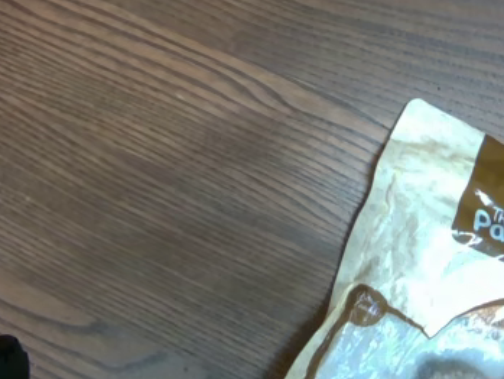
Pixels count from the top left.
How far do I need to slide sideways to line up with the packet (meters)? Use signs: + is right. +0.110
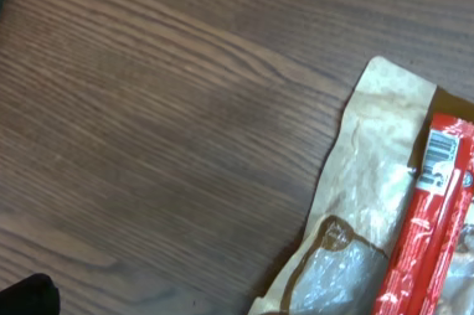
How far do I need to slide sideways to line up with the red stick-shaped packet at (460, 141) (meters)? Count right as positive. +0.103
